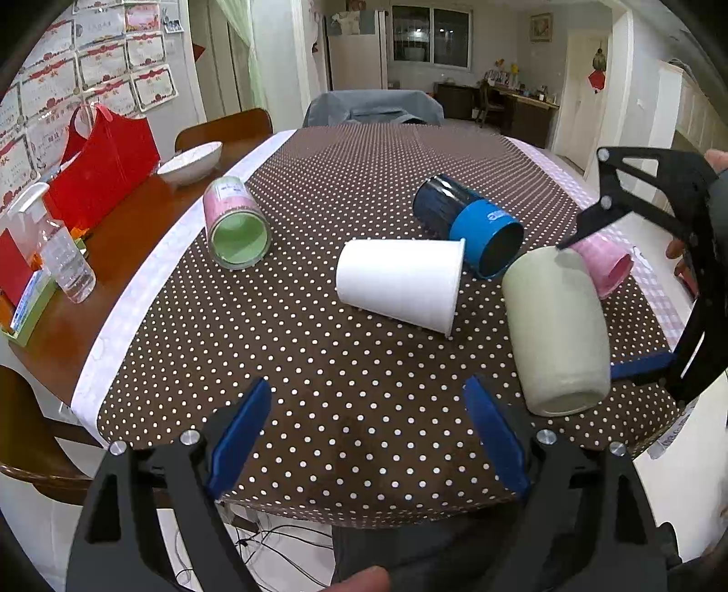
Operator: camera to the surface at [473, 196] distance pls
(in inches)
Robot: The depth is 9.3 inches.
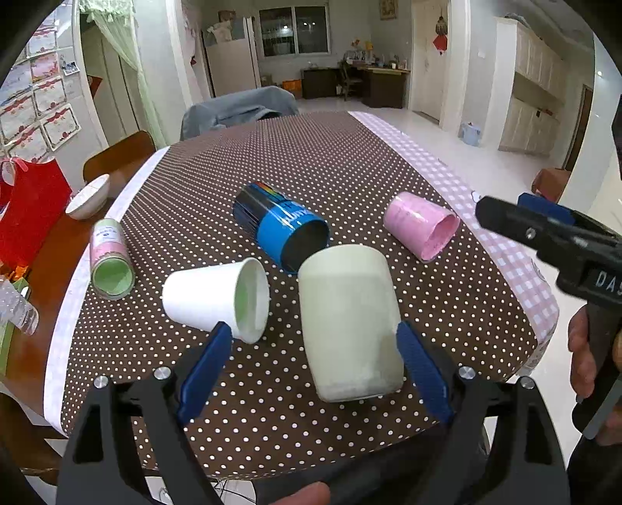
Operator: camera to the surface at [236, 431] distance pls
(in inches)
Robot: The depth is 5.9 inches.
